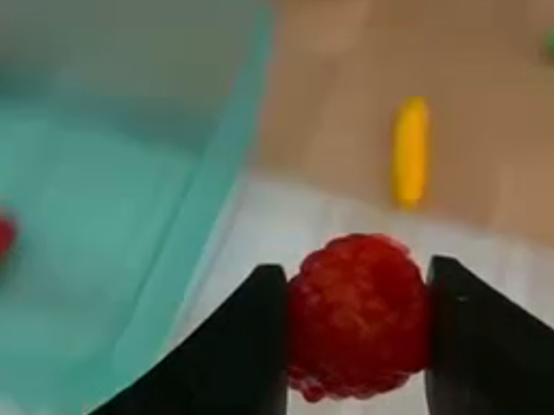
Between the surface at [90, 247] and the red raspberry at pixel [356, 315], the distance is 22.8 centimeters.
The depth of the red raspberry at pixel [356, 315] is 9.4 centimeters.
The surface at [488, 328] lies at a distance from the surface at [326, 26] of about 35.1 centimeters.
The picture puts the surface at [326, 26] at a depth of 41.0 centimeters.
